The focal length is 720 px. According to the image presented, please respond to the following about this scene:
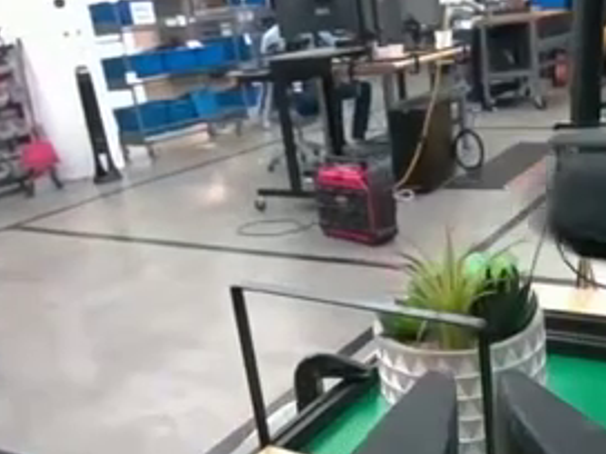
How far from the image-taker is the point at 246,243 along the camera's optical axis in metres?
4.348

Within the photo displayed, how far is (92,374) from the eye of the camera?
2982 mm

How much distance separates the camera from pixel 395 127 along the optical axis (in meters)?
4.814

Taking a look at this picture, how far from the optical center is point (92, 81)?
6.050 m

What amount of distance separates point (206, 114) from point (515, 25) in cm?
266.6

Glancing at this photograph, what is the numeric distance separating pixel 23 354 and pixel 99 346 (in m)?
0.334

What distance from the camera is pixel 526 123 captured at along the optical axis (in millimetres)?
5793

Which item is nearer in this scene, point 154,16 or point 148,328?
point 148,328

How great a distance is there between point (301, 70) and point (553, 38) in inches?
98.56

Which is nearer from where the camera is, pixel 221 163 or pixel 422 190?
pixel 422 190

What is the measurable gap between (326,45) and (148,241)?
65.06 inches

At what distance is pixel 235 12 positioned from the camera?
6134 millimetres

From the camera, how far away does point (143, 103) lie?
244.79 inches

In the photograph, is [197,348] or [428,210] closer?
[197,348]

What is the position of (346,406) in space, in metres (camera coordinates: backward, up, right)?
(-0.680, -0.171, 0.043)

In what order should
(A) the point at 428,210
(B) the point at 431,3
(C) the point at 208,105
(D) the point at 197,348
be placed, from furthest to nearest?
(C) the point at 208,105
(B) the point at 431,3
(A) the point at 428,210
(D) the point at 197,348

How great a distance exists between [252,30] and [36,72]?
1.691m

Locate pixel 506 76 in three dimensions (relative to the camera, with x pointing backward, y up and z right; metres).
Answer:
(-5.804, 1.227, 1.671)

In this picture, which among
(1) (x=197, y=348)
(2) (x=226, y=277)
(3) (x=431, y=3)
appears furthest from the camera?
(3) (x=431, y=3)

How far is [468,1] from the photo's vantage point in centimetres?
577.4

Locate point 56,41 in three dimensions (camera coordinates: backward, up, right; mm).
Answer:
(-5971, 1415, -1852)

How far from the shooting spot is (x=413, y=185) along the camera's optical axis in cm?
481.7
